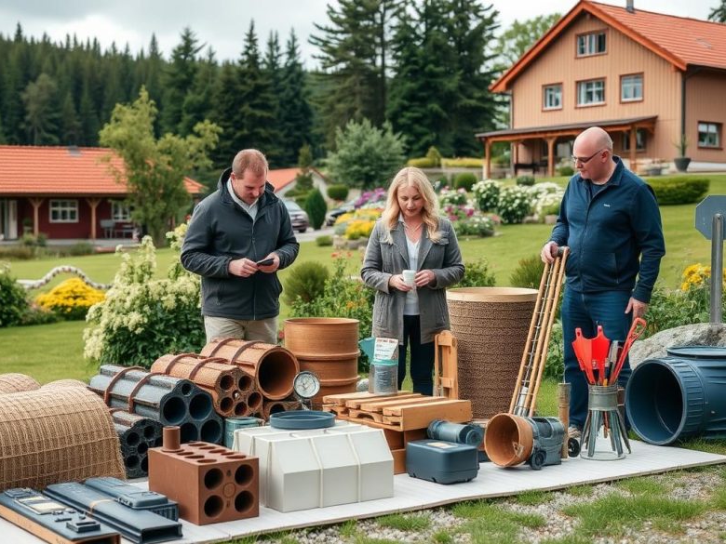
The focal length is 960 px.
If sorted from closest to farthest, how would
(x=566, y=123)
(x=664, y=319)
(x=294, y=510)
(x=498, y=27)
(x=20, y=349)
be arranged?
(x=294, y=510)
(x=664, y=319)
(x=20, y=349)
(x=566, y=123)
(x=498, y=27)

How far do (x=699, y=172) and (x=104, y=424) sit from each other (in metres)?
31.5

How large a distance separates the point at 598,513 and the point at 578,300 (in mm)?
1858

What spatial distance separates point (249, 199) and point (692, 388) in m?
3.13

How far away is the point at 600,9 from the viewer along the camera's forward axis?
1452 inches

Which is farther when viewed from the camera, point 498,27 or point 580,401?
point 498,27

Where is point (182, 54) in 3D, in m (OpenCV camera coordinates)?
(-13.54, -16.38, 71.49)

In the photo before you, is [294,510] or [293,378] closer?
[294,510]

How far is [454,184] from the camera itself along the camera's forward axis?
37979 mm

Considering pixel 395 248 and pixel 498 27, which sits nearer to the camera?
pixel 395 248

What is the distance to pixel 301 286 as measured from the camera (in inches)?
500

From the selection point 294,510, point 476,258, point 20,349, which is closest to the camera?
point 294,510

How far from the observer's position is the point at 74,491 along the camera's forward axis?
15.9 feet

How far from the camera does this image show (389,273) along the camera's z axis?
6366 millimetres

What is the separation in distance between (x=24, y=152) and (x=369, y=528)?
40330 mm

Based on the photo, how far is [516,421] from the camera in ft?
18.7

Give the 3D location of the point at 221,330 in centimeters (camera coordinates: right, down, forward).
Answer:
(-95, 39, 636)

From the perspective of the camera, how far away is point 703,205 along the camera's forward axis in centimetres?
830

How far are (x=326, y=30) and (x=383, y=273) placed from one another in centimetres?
5525

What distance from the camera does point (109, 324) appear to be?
9253mm

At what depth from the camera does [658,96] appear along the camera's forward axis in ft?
118

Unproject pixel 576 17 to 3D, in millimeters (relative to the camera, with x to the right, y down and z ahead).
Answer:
(8431, -10072, 37945)

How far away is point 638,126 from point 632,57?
2.89m
